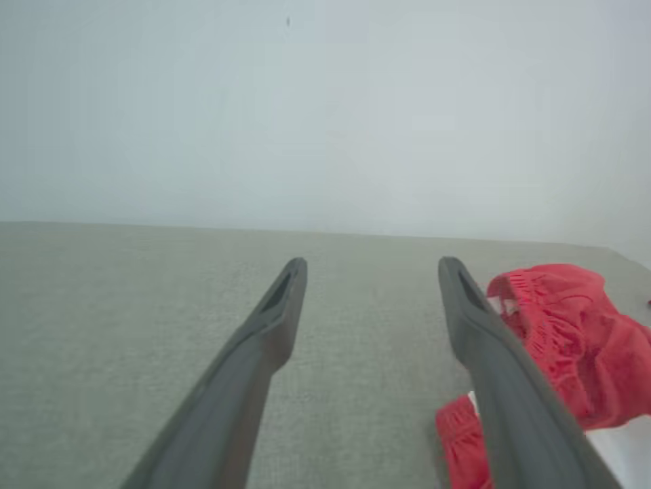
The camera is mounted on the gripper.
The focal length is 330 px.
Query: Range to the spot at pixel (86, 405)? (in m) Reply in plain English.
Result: Around 0.204 metres.
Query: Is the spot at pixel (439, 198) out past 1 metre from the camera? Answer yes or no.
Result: no
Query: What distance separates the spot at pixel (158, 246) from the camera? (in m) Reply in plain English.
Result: 0.371 metres or so.
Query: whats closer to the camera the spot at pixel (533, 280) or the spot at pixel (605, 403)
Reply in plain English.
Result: Should be the spot at pixel (605, 403).
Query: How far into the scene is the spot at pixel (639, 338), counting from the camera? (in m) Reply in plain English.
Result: I'd say 0.174 metres.
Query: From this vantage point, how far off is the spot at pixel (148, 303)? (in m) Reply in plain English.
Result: Roughly 0.285 metres from the viewpoint.
